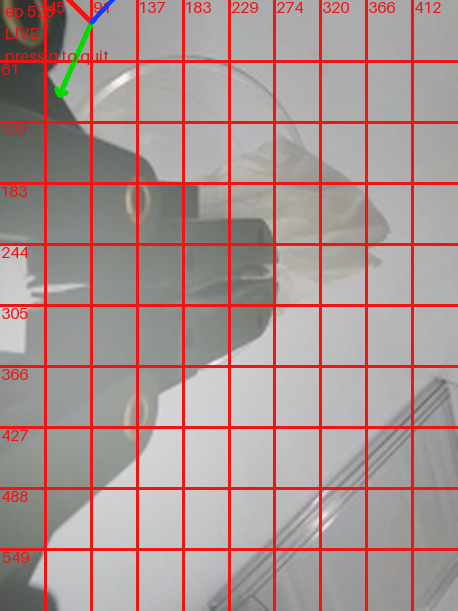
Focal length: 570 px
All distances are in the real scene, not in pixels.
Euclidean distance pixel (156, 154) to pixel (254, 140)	4.9 centimetres
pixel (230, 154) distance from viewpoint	24.2 centimetres
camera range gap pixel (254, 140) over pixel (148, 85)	3.5 centimetres
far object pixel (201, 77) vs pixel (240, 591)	pixel (240, 591)
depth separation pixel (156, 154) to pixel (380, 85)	6.3 centimetres
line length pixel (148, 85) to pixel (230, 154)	4.7 centimetres
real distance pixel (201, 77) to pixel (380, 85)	11.2 centimetres
